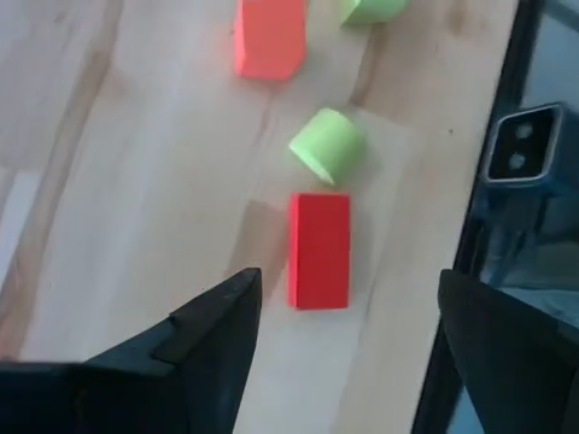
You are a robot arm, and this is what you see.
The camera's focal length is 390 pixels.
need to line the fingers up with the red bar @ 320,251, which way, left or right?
left
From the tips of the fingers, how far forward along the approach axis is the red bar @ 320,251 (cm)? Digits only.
8.3
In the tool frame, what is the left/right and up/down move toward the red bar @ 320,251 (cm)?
left: 1.1; down: 2.6
